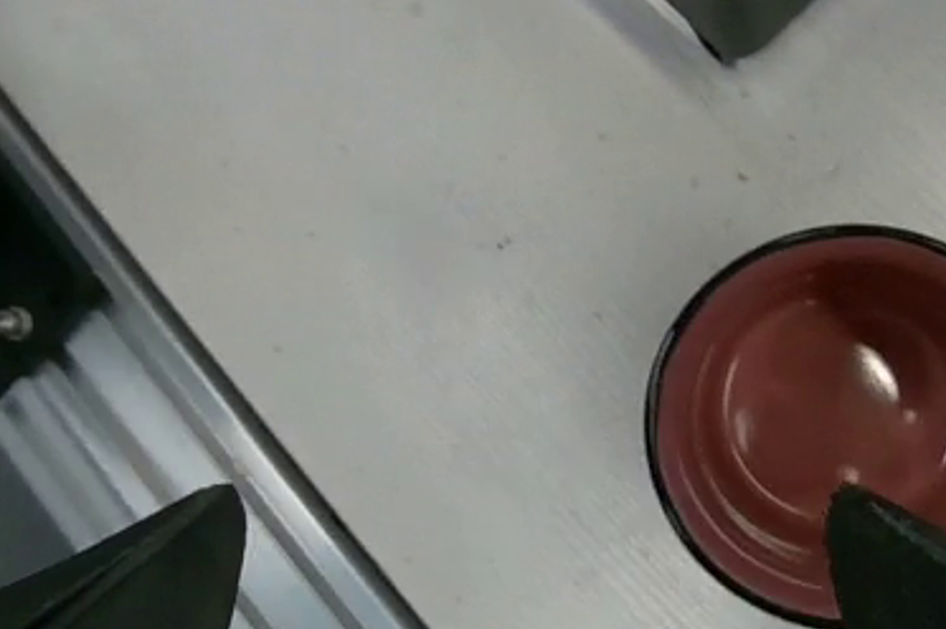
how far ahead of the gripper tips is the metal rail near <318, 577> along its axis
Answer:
8.9 cm.
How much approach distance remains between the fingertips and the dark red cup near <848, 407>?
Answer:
10.8 cm.
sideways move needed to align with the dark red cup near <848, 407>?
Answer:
9.9 cm right.
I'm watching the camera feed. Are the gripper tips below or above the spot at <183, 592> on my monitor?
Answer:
Above.
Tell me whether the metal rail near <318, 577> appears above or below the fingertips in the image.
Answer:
Below.
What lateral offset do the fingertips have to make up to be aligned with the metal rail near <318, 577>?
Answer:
7.9 cm left.
